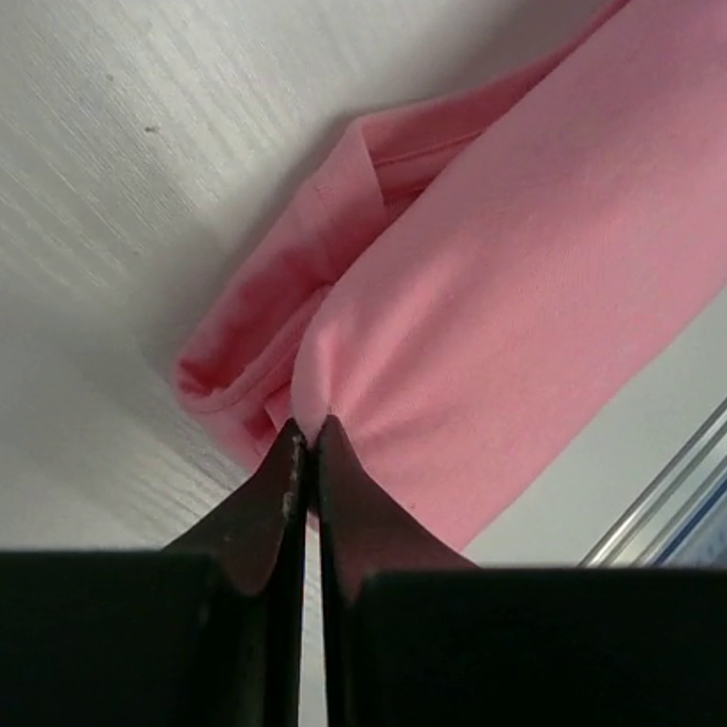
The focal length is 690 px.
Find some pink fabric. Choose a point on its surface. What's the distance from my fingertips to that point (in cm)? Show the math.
Where the fingertips would meet: pixel (307, 431), depth: about 14.9 cm
Pink fabric: pixel (468, 325), depth: about 15.3 cm
Forward = object depth - fingertip depth = 15.3 - 14.9 = 0.4 cm
Right of the fingertips: about 3.5 cm
Down from the fingertips: about -2.3 cm
Straight-line distance = sqrt(forward^2 + right^2 + down^2) = sqrt(0.4^2 + 3.5^2 + (-2.3)^2) = 4.2 cm
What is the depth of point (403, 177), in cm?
17.3
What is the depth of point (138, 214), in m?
0.15
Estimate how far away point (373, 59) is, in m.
0.16
